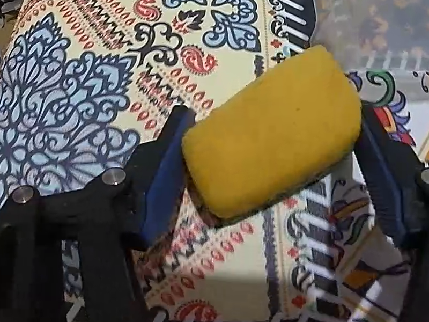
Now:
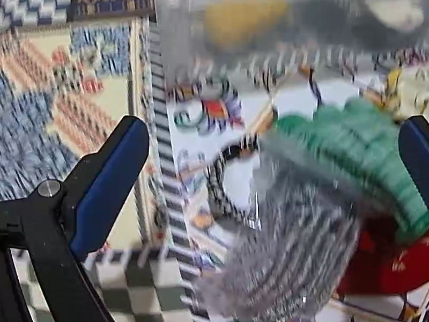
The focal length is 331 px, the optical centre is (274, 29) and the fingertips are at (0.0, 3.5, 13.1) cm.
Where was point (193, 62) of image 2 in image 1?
[360, 47]
